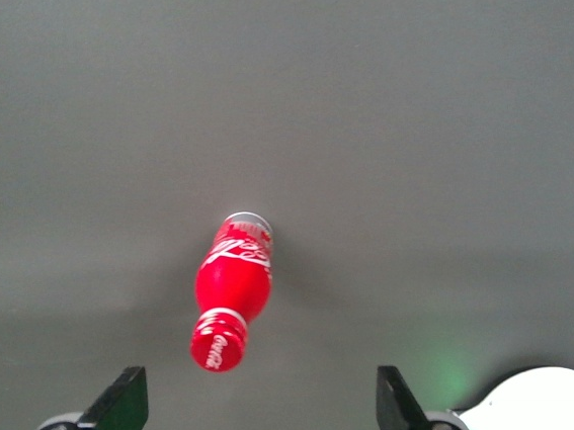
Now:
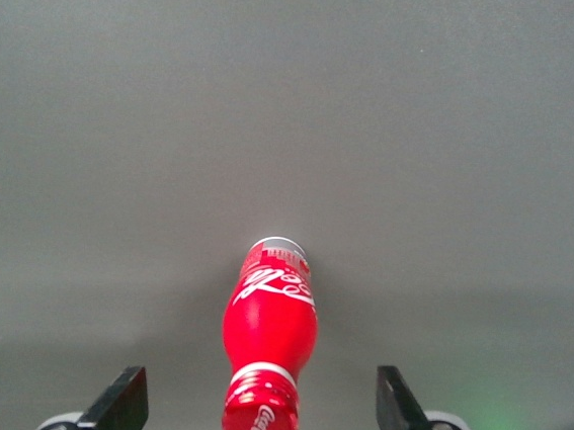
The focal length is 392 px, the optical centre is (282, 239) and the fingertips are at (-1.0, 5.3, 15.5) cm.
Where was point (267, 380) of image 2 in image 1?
[222, 318]
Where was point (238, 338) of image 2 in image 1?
[205, 292]
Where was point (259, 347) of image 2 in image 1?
[220, 297]
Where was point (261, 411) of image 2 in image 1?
[216, 339]
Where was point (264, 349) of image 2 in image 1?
[224, 299]
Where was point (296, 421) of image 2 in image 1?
[243, 347]
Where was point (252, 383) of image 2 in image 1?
[211, 321]
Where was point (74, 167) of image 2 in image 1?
[65, 161]
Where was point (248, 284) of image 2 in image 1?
[214, 252]
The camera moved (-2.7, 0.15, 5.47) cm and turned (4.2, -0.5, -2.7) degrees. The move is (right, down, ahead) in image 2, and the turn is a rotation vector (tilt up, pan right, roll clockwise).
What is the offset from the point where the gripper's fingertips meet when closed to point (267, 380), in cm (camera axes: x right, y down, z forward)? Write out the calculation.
Match in image 1: (222, 318)
Lens distortion: small
Without the rotation = (222, 318) rotated by (-4.2, 0.5, 2.7) degrees = (220, 345)
Shift in x = 220 − 267 = -47 px
Pixels from centre = 220 − 282 = -62 px
Depth = (focal length × move right − pixels from centre × move ahead) / shift = (392 × (-2.7) − (-62) × 5.47) / (-47) = (-1058.4 − (-339.14)) / (-47) = -719.26 / (-47) = 15.3 cm
Right of the camera = (x − centre x) × depth / focal length = (267 − 282) × 15.3 / 392 = -0.6 cm
Down from the camera = (y − centre y) × depth / focal length = (380 − 239) × 15.3 / 392 = 5.5 cm
Offset = (right, down, depth) − fingertips = (-0.6, 5.5, 15.3) − (-1.0, 5.3, 15.5) = (0.4, 0.2, -0.2) cm
If I closed now, would that point be between the fingertips? yes
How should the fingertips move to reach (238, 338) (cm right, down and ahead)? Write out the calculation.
Match in image 1: (205, 292)
Lens distortion: small
Without the rotation = (205, 292) rotated by (-4.2, 0.5, 2.7) degrees = (204, 318)
Shift in x = 204 − 238 = -34 px
Pixels from centre = 204 − 282 = -78 px
Depth = (focal length × move right − pixels from centre × move ahead) / shift = (392 × (-2.7) − (-78) × 5.47) / (-34) = (-1058.4 − (-426.66)) / (-34) = -631.74 / (-34) = 18.6 cm
Right of the camera = (x − centre x) × depth / focal length = (238 − 282) × 18.6 / 392 = -2.1 cm
Down from the camera = (y − centre y) × depth / focal length = (338 − 239) × 18.6 / 392 = 4.7 cm
Offset = (right, down, depth) − fingertips = (-2.1, 4.7, 18.6) − (-1.0, 5.3, 15.5) = (-1.1, -0.6, 3.1) cm
If I closed now, would that point be between the fingertips? no
